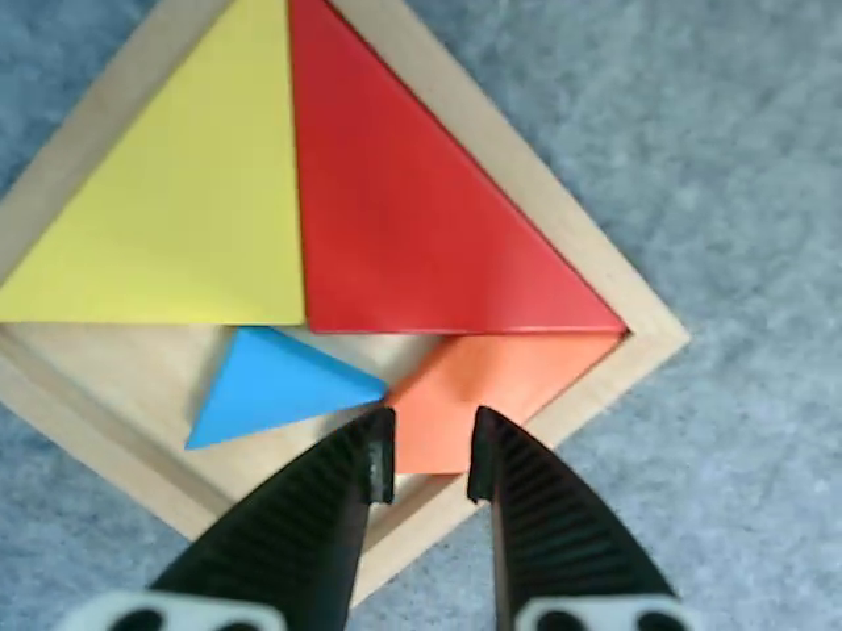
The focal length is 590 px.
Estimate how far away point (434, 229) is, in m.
0.12
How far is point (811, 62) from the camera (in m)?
0.12
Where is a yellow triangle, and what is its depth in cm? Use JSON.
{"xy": [183, 210], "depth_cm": 11.9}
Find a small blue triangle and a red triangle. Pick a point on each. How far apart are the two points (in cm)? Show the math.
Small blue triangle: at (270, 384), depth ≈ 13.1 cm
Red triangle: at (408, 210), depth ≈ 11.8 cm
Difference across the image ≈ 4.8 cm
Depth difference = 13.1 - 11.8 = 1.3 cm
Distance = √(difference across the image² + depth difference²) = √(4.8² + 1.3²) = 5.0 cm
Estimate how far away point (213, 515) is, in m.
0.15
